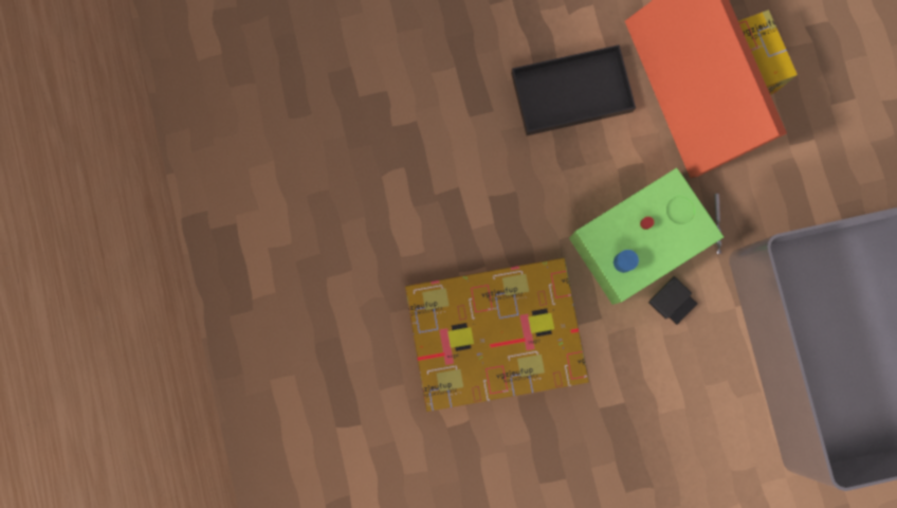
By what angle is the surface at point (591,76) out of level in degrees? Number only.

0

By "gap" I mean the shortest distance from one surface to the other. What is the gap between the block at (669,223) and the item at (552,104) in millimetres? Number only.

75

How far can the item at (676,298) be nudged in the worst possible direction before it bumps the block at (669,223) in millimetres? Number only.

8

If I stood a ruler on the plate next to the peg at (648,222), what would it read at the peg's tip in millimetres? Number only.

11

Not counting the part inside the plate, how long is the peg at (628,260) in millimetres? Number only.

20

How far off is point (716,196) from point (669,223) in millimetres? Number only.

81

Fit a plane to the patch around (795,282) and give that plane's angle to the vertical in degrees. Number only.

90

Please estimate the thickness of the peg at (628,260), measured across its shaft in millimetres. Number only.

19

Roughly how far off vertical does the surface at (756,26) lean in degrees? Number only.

90

